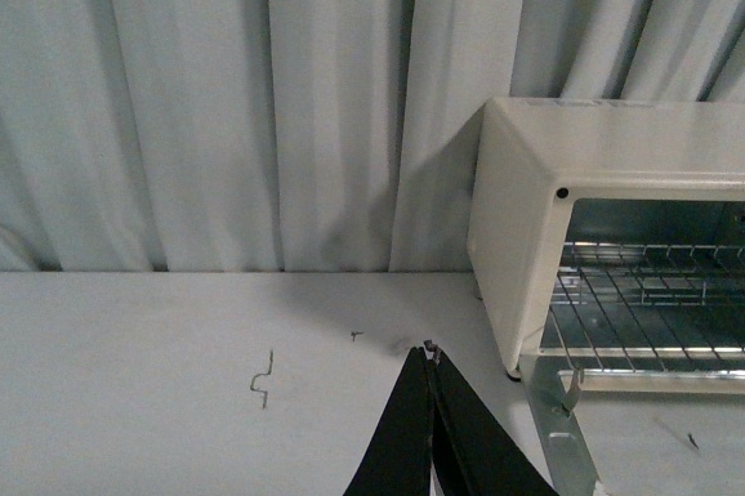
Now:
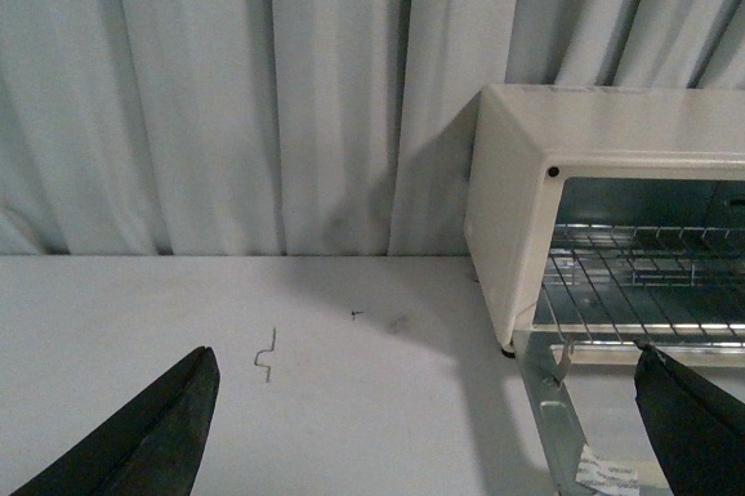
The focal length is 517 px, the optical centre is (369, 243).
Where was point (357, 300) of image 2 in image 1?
[357, 320]
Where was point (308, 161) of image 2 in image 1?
[307, 176]
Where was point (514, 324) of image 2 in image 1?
[521, 348]
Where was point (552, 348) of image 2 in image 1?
[560, 374]
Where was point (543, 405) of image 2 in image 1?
[552, 436]
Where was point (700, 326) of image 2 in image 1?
[713, 349]
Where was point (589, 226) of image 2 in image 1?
[597, 244]
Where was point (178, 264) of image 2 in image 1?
[173, 281]
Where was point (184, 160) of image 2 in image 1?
[179, 175]
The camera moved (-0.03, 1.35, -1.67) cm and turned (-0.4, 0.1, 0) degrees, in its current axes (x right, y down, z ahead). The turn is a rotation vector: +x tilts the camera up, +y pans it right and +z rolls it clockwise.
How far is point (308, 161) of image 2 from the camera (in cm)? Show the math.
Match in image 1: (307, 176)
Lens distortion: small
Corrected for the turn = (307, 176) rotated by (0.4, -0.1, 0) degrees = (306, 172)
Parallax in y = 172 - 161 = 11 px
Pixels from centre = 172 - 243 = -71 px
Depth = (focal length · move down - pixels from centre · move ahead) / parallax = (517 · 1.35 - (-71) · (-1.67)) / 11 = (697.95 - 118.57) / 11 = 579.38 / 11 = 52.7 cm
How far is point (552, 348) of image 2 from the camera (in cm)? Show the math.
Match in image 1: (560, 374)
Lens distortion: small
Corrected for the turn = (560, 374) rotated by (0.4, -0.1, 0) degrees = (559, 370)
Parallax in y = 370 - 348 = 22 px
Pixels from centre = 370 - 243 = 127 px
Depth = (focal length · move down - pixels from centre · move ahead) / parallax = (517 · 1.35 - 127 · (-1.67)) / 22 = (697.95 - (-212.09)) / 22 = 910.04 / 22 = 41.4 cm
